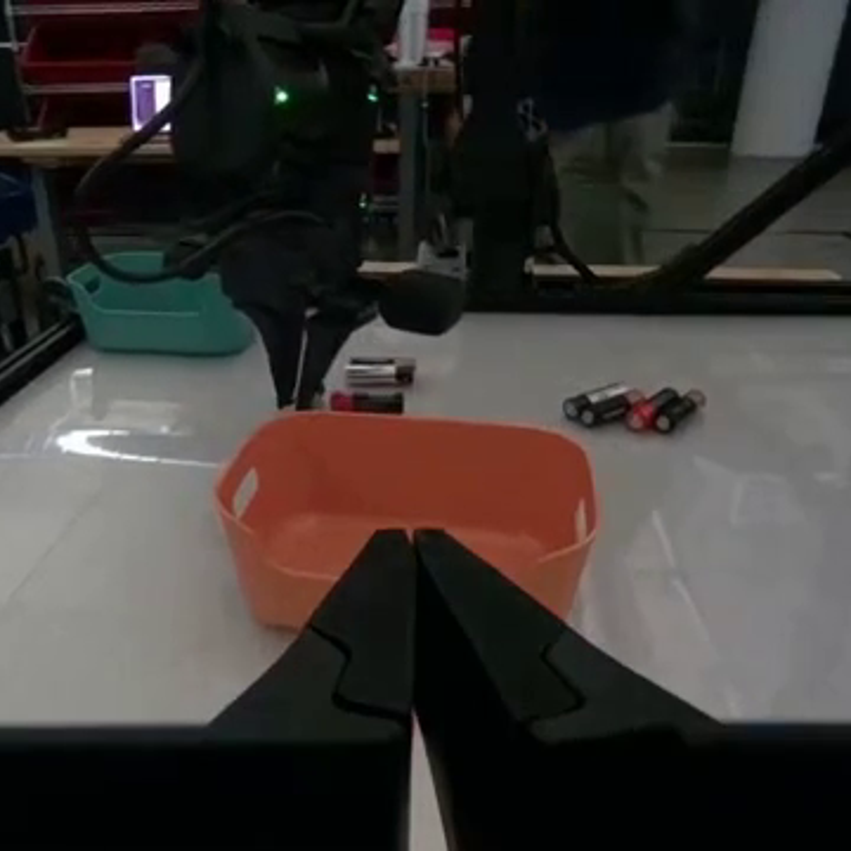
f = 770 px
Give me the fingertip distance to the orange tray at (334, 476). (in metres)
0.272
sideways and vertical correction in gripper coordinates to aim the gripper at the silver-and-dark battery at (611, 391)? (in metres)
right by 0.170, down by 0.091
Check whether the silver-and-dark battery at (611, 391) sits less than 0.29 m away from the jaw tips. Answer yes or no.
no
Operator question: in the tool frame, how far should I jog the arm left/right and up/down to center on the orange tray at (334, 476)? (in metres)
left by 0.012, down by 0.095
